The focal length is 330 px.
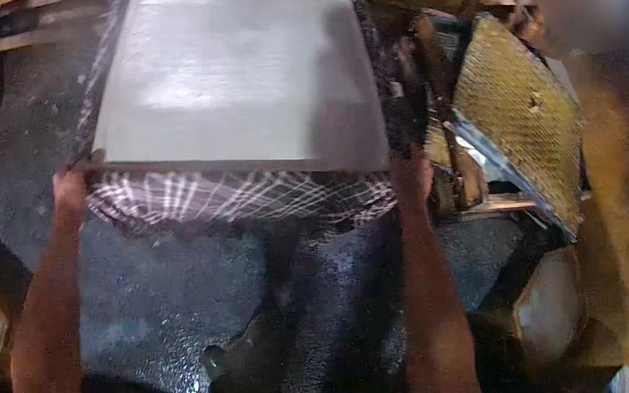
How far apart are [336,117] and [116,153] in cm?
38.1

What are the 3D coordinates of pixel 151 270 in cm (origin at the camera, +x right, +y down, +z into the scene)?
(-57.4, 27.4, 106.1)

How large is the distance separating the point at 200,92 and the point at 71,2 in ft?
4.855

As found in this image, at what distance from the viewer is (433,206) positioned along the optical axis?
2.806 feet

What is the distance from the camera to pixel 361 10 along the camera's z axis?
64.0 cm

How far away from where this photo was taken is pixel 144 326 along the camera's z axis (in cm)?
99.2

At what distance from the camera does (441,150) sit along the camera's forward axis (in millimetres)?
753

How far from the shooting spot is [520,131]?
678mm

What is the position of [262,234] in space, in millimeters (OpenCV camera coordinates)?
(-179, 135, 1146)

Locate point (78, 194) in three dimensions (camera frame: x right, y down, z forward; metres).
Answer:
(-0.342, 0.002, 0.393)

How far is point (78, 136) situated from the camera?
1.379 feet

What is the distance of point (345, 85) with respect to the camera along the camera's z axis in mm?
592

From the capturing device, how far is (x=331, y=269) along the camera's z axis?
3.970 feet

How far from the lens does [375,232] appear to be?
1246 millimetres
